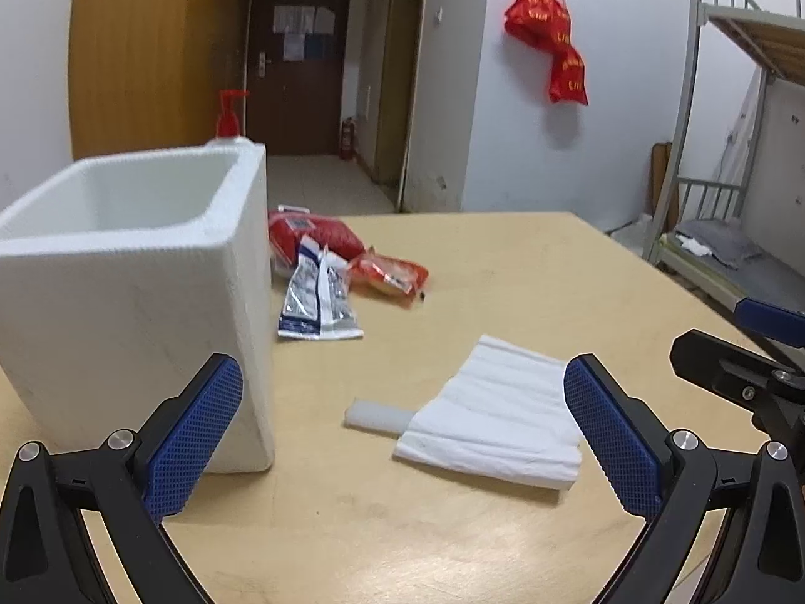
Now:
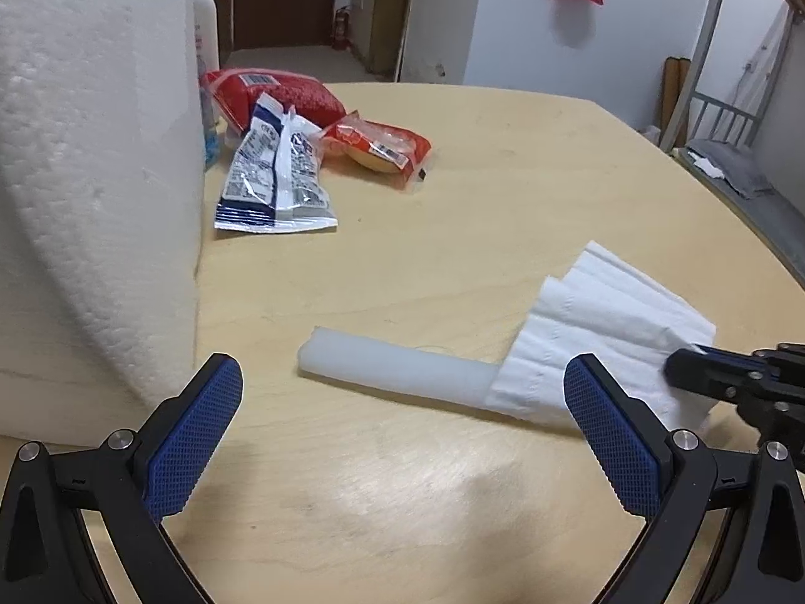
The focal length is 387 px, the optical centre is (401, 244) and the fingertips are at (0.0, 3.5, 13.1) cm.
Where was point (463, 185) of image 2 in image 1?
[454, 302]
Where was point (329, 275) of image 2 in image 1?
[361, 368]
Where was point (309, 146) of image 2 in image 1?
[340, 276]
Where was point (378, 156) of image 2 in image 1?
[390, 285]
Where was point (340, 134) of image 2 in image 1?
[362, 268]
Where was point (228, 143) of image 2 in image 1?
[278, 270]
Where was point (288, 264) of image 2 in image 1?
[331, 362]
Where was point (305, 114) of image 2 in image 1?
[335, 250]
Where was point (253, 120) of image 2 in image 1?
[299, 257]
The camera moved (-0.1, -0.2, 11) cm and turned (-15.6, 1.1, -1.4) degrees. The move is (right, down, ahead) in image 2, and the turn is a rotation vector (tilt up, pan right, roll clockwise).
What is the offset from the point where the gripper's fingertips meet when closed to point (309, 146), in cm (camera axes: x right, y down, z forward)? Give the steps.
Match in image 1: (340, 276)
Lens distortion: too large to triangulate
Depth by eye ≈ 27.9 cm
Right of the camera ≈ -6.9 cm
Down from the camera ≈ -7.4 cm
Offset = (right, down, depth) − fingertips = (-6.9, -7.4, 27.9) − (0.0, 3.5, 13.1) = (-6.9, -10.9, 14.8) cm
If I closed now, would that point be between the fingertips? no
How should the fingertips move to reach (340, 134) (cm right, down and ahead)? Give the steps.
Match in image 1: (362, 268)
Lens distortion: too large to triangulate
Depth by eye ≈ 27.6 cm
Right of the camera ≈ -4.6 cm
Down from the camera ≈ -8.2 cm
Offset = (right, down, depth) − fingertips = (-4.6, -8.2, 27.6) − (0.0, 3.5, 13.1) = (-4.6, -11.7, 14.5) cm
If I closed now, would that point be between the fingertips? no
